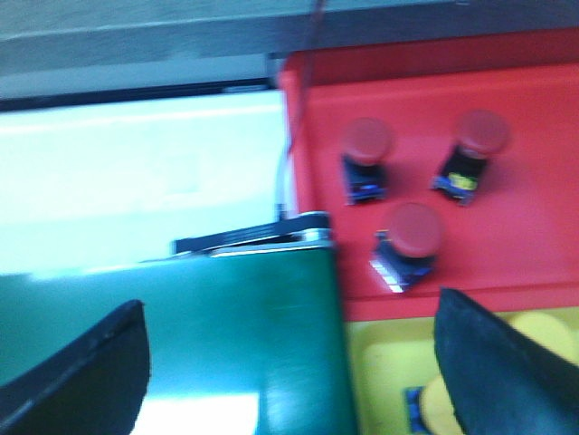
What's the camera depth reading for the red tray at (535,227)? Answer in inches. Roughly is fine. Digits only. 14
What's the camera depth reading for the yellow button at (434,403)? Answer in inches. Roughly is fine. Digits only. 9
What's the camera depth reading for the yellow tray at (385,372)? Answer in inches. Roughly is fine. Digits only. 13
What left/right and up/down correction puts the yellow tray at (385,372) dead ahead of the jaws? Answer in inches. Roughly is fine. right: 3, down: 6
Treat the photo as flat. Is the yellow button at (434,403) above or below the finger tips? below
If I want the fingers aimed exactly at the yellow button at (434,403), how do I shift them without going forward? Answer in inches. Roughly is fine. right: 3, down: 4
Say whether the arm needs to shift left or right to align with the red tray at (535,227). right
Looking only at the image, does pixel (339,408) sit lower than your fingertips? yes
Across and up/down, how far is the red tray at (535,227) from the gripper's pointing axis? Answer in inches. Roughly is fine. right: 8, down: 3
